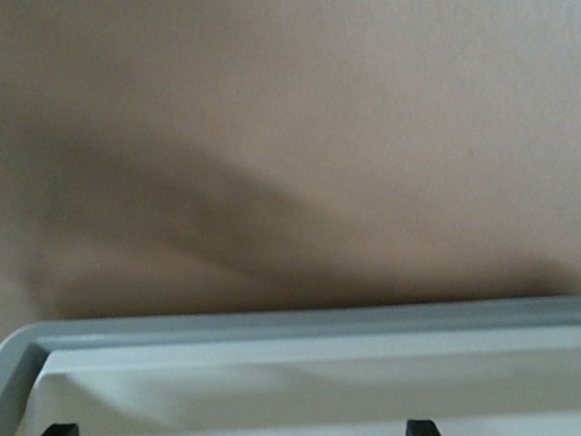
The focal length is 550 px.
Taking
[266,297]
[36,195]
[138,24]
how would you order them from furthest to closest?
[266,297] → [36,195] → [138,24]

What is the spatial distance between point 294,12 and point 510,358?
15.2 cm

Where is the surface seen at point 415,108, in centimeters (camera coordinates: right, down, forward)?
(4.3, -3.8, 19.2)

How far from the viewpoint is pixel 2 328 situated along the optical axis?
0.797ft

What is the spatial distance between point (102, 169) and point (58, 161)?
0.64 inches

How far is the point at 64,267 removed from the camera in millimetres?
226

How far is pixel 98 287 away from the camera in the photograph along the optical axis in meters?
0.231

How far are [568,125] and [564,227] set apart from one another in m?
0.044

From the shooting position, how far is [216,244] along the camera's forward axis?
22.0cm

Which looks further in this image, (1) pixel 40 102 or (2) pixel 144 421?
(2) pixel 144 421

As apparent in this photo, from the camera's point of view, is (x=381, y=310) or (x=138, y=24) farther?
(x=381, y=310)

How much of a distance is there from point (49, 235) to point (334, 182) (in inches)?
4.53

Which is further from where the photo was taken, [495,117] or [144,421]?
[144,421]

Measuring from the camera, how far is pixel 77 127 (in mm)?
194

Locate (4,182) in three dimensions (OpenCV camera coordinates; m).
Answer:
(-0.108, -0.013, 0.205)

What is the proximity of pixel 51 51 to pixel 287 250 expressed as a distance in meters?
0.111

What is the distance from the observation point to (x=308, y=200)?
21.1cm

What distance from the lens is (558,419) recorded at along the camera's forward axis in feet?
0.525

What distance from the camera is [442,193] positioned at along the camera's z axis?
0.689ft

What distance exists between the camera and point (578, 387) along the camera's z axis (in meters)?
0.222

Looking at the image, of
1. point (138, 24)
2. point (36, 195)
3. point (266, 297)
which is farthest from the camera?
point (266, 297)

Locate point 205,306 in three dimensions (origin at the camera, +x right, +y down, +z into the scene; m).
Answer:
(-0.037, 0.038, 0.237)

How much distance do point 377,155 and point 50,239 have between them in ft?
0.435
